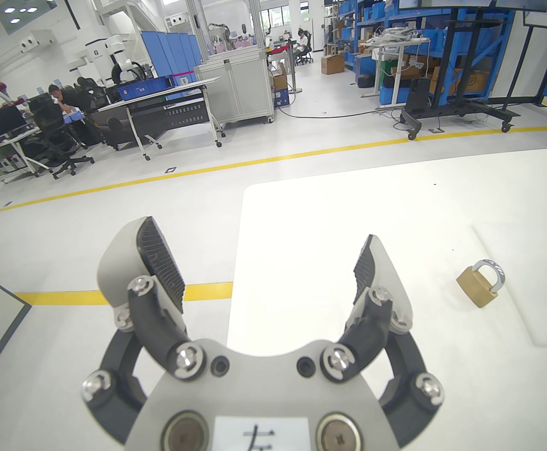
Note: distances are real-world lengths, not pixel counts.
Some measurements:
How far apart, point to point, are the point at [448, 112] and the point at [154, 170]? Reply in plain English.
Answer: 3.32 m or so.
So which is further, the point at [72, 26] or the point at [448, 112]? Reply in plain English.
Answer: The point at [72, 26] sits farther back.
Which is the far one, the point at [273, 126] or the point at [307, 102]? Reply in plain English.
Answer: My answer is the point at [307, 102].
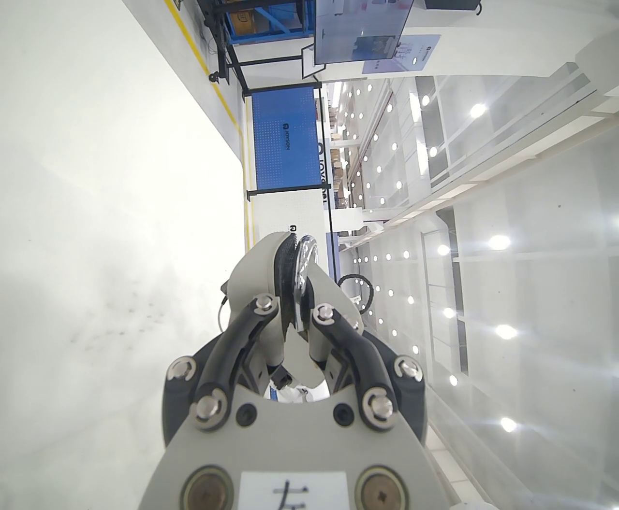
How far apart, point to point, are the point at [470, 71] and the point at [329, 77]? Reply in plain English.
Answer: 1.99 m or so.
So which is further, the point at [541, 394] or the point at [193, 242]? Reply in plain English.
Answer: The point at [541, 394] sits farther back.
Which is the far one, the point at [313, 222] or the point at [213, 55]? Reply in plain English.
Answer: My answer is the point at [313, 222].
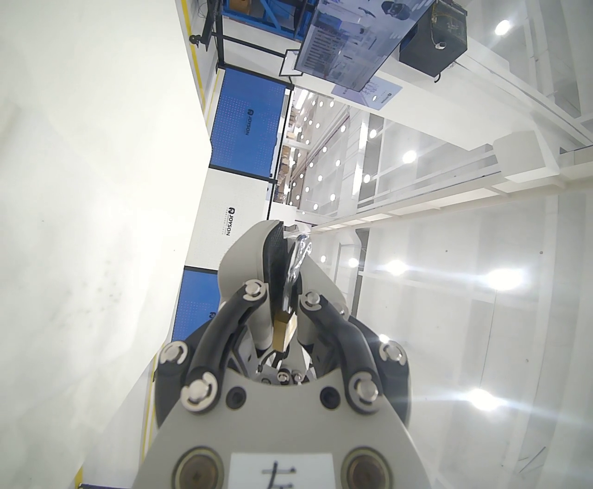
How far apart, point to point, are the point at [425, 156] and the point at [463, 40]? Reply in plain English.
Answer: 5.14 m or so.
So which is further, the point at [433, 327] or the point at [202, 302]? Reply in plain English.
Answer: The point at [433, 327] sits farther back.
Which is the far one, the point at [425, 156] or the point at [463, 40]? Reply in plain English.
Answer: My answer is the point at [425, 156].
